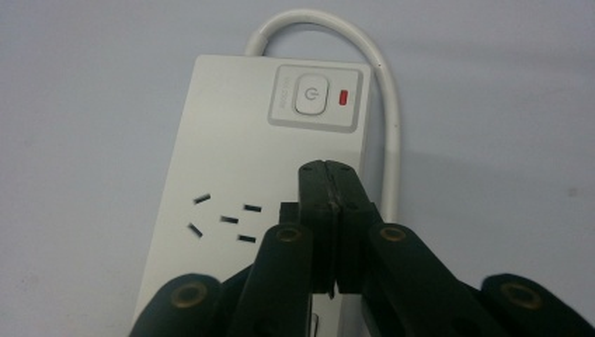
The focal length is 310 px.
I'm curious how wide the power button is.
1.3 cm
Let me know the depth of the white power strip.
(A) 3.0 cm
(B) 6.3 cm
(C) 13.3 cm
C
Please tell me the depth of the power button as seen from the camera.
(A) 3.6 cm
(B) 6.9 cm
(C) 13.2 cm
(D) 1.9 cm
C
